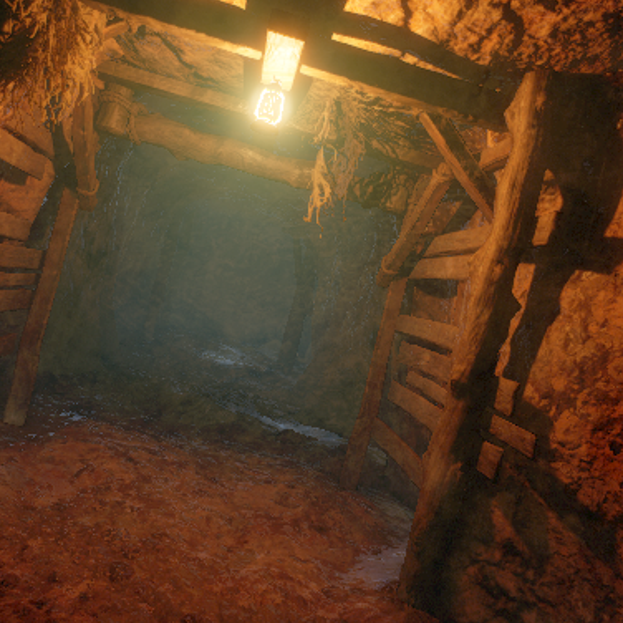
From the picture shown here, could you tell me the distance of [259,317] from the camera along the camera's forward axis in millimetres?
20743

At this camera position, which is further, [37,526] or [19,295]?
[19,295]

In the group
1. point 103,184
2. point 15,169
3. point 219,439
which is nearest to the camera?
point 15,169

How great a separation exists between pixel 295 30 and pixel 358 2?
610 mm

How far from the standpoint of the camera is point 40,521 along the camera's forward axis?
4362 mm

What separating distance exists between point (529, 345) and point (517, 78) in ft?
7.20

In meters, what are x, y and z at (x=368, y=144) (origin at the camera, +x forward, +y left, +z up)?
(6.23, -0.67, 1.98)

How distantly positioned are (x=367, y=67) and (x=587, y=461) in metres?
3.38

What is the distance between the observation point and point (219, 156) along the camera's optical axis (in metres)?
6.56

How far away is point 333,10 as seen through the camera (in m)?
4.03

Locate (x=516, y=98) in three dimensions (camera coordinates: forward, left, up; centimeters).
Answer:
(428, -166, 174)

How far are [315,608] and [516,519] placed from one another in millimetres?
1643

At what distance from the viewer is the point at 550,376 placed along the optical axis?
395 centimetres

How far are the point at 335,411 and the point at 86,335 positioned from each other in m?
4.71

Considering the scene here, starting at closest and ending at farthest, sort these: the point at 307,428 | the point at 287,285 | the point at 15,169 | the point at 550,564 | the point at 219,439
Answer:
the point at 550,564 < the point at 15,169 < the point at 219,439 < the point at 307,428 < the point at 287,285

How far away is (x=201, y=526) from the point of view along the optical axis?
16.5ft

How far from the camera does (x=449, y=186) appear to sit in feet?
18.3

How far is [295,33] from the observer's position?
11.9 ft

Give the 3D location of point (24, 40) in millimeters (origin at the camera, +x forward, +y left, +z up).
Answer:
(3661, 2055, 1940)

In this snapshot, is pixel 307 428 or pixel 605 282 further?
pixel 307 428

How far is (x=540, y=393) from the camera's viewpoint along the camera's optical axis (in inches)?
157

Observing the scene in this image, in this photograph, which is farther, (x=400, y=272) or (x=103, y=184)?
(x=103, y=184)

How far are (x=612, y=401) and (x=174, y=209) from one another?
13.1m
